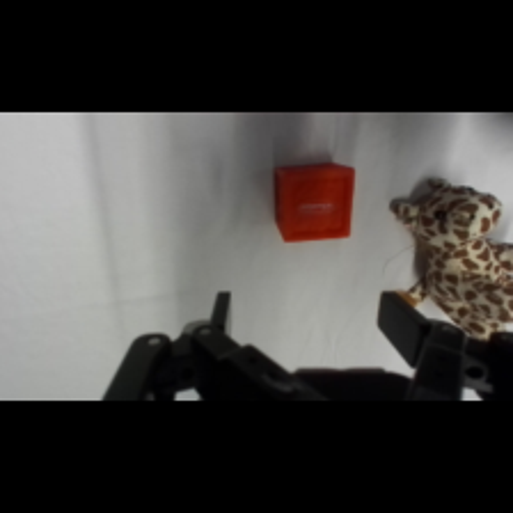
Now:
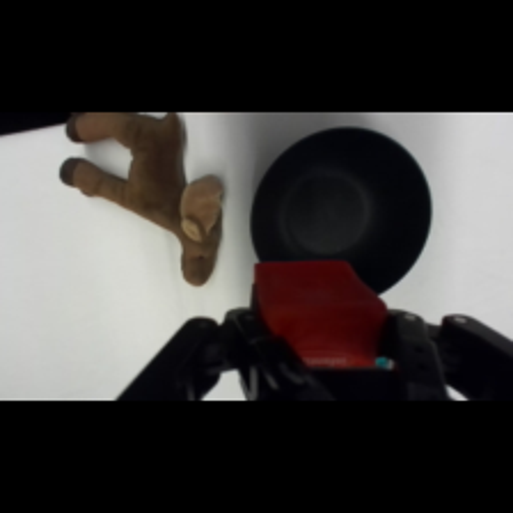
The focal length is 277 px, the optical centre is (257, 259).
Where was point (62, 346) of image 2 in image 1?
[122, 197]
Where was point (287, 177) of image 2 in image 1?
out of view
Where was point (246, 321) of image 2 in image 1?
on the gripper
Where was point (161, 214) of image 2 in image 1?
out of view
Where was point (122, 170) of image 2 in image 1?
out of view
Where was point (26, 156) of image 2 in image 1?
out of view
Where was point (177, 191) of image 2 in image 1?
out of view
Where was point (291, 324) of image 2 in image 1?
moved
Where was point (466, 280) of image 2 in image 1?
out of view
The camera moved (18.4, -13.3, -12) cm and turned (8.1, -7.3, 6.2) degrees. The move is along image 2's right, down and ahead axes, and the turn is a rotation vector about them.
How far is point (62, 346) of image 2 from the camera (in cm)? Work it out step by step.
Match in image 1: (122, 197)
Lens distortion: small
Without the rotation = (122, 197) rotated by (-8.1, 7.3, -6.2) degrees = (162, 251)
Parallax in x = 162 - 62 = 100 px
Pixels from centre = 162 - 257 = -95 px
Depth = (focal length * move right - pixels from centre * move ahead) / parallax = (277 * 18.4 - (-95) * (-12)) / 100 = (5096.8 - 1140) / 100 = 3956.8 / 100 = 39.6 cm
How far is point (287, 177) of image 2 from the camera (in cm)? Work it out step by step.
Match in image 1: out of view, so can't triangulate
Depth by eye ≈ 31.0 cm
